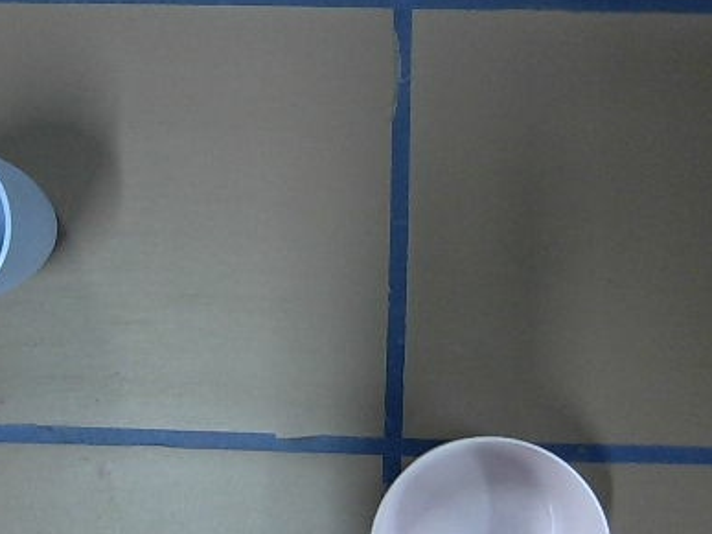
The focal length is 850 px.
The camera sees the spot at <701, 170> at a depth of 0.46 meters.
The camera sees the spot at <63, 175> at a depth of 0.45 meters.
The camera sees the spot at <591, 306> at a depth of 0.46 meters.
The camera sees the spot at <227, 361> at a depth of 0.45 meters.
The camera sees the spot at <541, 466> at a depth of 0.43 meters.
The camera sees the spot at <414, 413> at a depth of 0.46 meters.
